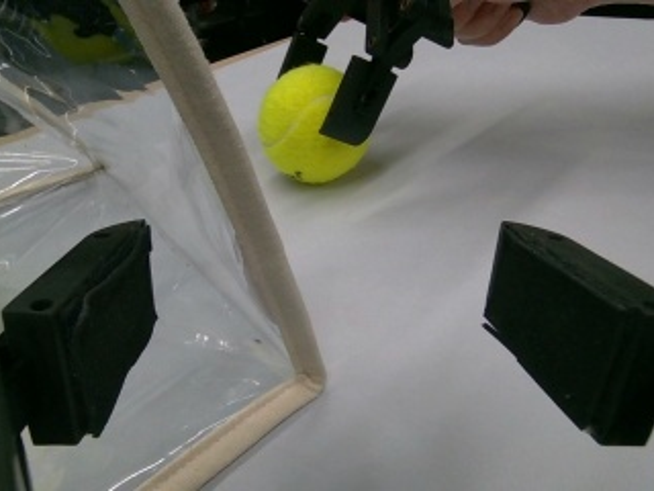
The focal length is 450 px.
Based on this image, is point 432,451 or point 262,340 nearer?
point 432,451

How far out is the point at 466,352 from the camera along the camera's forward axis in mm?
173

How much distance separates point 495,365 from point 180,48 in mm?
148

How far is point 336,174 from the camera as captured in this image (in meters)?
0.264

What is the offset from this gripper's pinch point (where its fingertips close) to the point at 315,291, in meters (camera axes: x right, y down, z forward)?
(-0.006, 0.019, 0.090)

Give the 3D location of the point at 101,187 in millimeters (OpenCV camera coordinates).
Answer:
(-153, -39, 287)

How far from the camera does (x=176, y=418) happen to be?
0.155 metres

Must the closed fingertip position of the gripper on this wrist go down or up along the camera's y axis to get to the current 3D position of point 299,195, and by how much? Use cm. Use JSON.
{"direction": "up", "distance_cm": 3.2}

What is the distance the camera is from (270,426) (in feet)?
0.492

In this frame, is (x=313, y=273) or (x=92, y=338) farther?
(x=313, y=273)

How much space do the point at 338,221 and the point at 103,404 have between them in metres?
0.179

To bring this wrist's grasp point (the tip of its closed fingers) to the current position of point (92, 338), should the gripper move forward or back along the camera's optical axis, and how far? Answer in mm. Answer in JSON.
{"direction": "back", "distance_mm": 40}

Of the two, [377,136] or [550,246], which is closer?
[550,246]

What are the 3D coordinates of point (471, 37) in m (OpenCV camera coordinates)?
(0.084, -0.122, 0.266)

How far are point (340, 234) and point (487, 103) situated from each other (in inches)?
7.86

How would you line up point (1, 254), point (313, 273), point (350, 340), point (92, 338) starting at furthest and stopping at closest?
point (1, 254) → point (313, 273) → point (350, 340) → point (92, 338)

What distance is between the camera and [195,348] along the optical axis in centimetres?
17.9

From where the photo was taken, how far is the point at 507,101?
1.169ft

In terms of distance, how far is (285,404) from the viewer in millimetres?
157

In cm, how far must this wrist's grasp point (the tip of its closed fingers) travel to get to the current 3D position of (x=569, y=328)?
5.4

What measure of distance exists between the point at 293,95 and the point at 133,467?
18.7 centimetres

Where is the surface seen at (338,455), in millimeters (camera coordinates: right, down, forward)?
(3, 68, 143)

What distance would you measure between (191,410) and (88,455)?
0.036 m

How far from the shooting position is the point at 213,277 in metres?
0.212

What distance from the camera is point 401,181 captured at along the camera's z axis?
272 millimetres

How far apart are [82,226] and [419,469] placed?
0.223m

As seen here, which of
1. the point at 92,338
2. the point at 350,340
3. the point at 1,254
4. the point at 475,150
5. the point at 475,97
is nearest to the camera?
the point at 92,338
